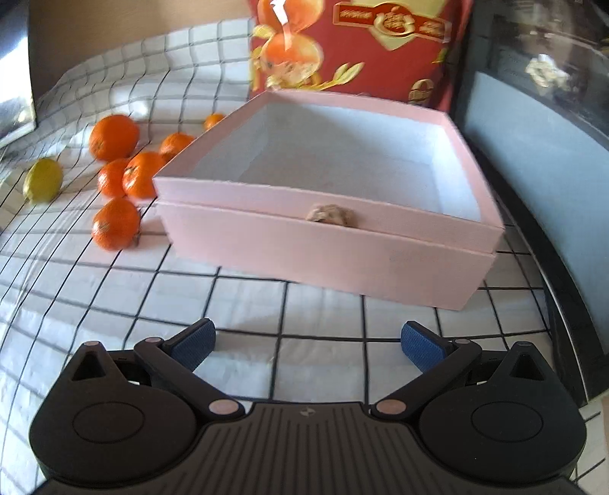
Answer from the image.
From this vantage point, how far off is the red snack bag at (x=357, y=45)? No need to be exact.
About 9 in
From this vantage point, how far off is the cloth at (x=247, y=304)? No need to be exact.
About 7 in
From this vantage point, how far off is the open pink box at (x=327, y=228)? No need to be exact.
About 6 in
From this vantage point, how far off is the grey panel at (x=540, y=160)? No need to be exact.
About 6 in
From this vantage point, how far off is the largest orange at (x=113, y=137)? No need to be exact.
About 11 in
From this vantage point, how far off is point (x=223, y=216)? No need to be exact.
About 6 in
